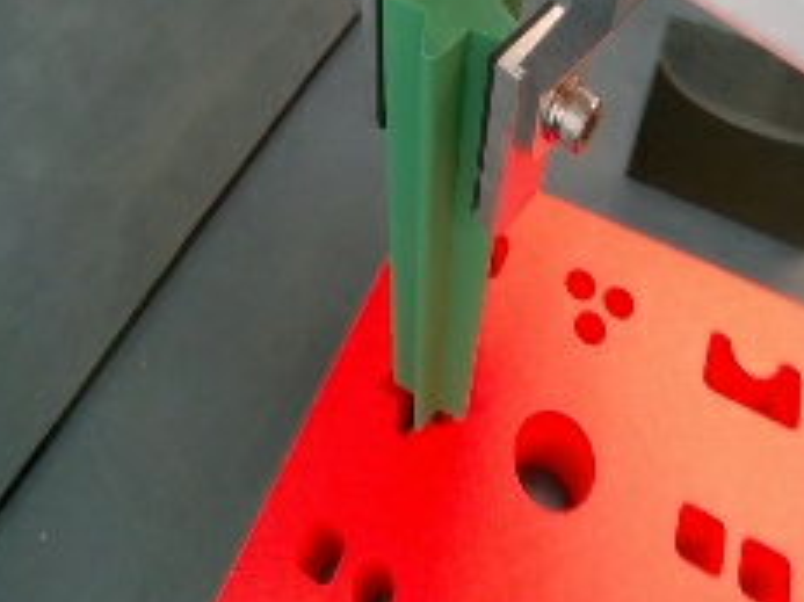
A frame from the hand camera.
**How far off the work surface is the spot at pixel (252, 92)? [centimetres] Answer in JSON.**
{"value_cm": 2.1}

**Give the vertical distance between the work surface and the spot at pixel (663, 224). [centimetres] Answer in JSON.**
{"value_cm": 0.0}

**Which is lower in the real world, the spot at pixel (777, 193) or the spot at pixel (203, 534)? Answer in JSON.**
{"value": "spot at pixel (203, 534)"}

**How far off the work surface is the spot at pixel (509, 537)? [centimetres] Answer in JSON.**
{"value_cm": 4.9}

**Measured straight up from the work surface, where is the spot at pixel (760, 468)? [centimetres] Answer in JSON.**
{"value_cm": 4.8}

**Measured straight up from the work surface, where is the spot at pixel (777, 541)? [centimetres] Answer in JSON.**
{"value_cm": 4.8}

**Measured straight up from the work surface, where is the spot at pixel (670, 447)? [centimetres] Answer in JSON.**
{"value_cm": 4.8}

